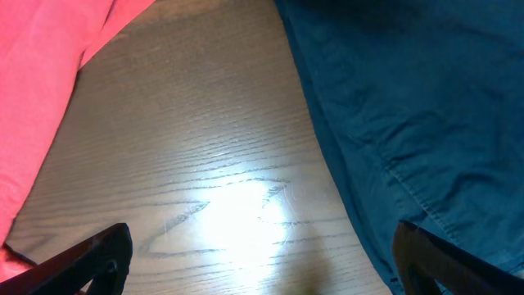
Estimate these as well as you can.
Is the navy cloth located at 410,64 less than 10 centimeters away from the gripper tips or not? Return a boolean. false
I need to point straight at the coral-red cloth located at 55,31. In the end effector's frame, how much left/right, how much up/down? left: 19.4 centimeters and up: 6.7 centimeters
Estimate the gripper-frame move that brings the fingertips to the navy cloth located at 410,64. right: 12.8 centimeters, up: 4.1 centimeters and forward: 16.3 centimeters
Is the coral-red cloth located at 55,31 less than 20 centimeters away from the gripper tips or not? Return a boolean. false
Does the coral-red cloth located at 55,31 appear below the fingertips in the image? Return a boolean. false
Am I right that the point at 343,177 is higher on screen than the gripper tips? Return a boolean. true
